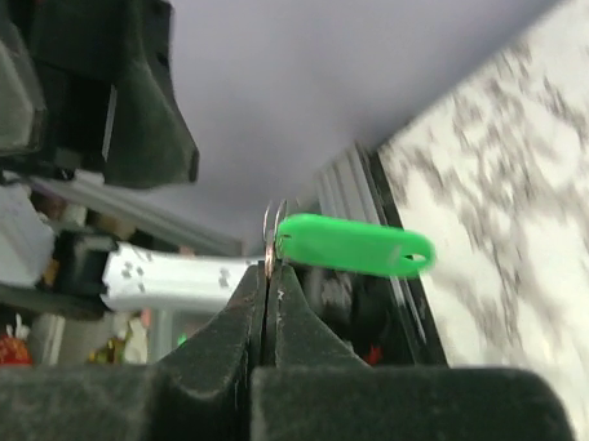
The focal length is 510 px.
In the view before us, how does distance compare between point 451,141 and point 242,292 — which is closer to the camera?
point 242,292

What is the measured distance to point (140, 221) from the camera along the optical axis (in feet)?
2.684

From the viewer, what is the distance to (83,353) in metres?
2.349

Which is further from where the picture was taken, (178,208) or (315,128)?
(178,208)

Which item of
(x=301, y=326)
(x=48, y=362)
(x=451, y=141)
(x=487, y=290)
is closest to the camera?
(x=301, y=326)

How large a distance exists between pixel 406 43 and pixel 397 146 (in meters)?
0.140

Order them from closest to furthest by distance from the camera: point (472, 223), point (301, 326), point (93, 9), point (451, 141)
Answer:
point (301, 326) < point (93, 9) < point (472, 223) < point (451, 141)

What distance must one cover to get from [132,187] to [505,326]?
404 millimetres

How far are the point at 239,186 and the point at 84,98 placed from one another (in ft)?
1.932

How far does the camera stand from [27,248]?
45.3cm

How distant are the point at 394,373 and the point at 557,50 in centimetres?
64.3

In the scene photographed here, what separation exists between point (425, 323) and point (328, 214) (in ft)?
0.823

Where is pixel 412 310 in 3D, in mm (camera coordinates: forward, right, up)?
(587, 136, -103)

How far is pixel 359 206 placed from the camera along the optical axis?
0.716 meters

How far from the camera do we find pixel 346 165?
0.776 metres

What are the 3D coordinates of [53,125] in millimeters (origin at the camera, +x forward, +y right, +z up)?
(230, -110, 44)

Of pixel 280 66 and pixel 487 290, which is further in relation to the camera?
pixel 280 66

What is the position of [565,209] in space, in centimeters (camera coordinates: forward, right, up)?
(49.2, 26.4, 1.1)

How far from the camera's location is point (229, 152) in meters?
0.772

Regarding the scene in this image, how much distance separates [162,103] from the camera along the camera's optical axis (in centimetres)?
21.0

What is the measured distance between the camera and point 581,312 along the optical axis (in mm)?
445

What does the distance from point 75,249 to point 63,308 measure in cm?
6.0

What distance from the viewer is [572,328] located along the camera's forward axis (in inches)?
17.57
